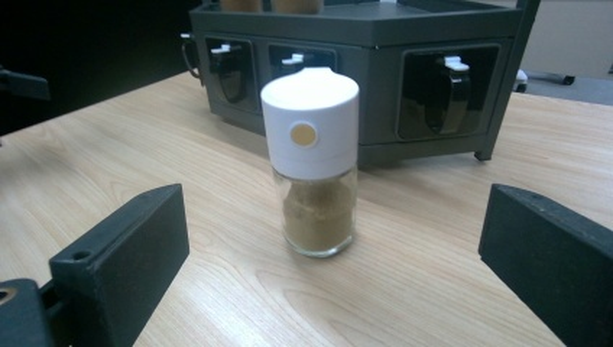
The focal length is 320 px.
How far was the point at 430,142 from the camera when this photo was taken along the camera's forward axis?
324mm

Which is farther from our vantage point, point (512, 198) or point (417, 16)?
point (417, 16)

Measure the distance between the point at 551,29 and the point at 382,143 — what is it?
138.7cm

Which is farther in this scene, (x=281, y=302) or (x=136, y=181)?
(x=136, y=181)

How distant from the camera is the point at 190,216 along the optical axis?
0.320 metres

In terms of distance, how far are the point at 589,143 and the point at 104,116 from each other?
0.734 metres

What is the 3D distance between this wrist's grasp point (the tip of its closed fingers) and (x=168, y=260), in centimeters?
5.6

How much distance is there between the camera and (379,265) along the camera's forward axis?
250mm

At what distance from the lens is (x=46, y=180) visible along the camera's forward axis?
0.401 meters

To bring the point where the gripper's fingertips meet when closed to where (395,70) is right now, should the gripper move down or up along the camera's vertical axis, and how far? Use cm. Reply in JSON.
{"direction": "up", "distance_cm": 9.9}

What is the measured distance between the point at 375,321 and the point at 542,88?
2.272 meters

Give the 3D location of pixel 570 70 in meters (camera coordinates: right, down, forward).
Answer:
(1.081, -0.424, 1.277)

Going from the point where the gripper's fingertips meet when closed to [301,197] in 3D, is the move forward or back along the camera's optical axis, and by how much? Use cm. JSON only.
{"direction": "forward", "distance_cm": 10.8}

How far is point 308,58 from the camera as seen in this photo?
30.9cm

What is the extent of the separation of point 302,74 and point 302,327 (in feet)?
0.573

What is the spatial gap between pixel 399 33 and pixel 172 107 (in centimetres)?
46.0

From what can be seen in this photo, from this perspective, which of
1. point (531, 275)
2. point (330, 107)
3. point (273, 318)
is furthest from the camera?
point (273, 318)

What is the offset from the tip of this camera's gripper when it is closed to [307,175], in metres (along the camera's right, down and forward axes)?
(-0.008, -0.005, 0.093)

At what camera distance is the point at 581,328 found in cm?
6.9

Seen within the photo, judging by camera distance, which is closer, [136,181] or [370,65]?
[370,65]

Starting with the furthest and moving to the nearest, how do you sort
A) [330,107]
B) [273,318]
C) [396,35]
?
[396,35], [273,318], [330,107]

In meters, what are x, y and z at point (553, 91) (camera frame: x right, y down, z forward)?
(1.483, -0.491, 1.871)

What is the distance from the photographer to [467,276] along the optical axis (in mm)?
235

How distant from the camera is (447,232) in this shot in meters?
0.273

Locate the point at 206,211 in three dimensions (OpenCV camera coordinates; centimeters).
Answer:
(-10.3, 3.9, 32.4)

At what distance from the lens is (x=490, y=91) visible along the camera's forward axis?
297 millimetres

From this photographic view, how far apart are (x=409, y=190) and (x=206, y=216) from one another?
0.211 meters
